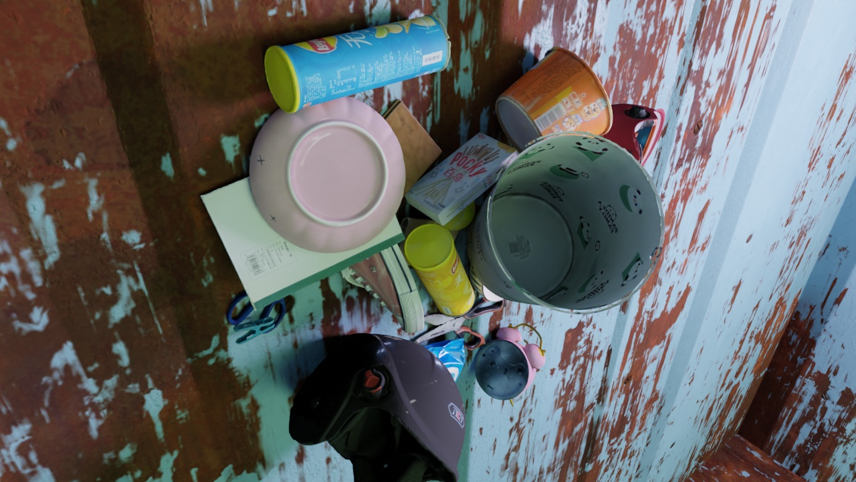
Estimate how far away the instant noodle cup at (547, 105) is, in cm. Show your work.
Endpoints: (495, 105), (611, 106)
Actual span ≈ 17.1 cm
Span in the image = √((611 − 495)² + (106 − 105)²) = 116 px
Focal length ≈ 610 px
Depth = focal length × actual span ÷ span in the image = 610 × 17.1 ÷ 116 = 89.9 cm
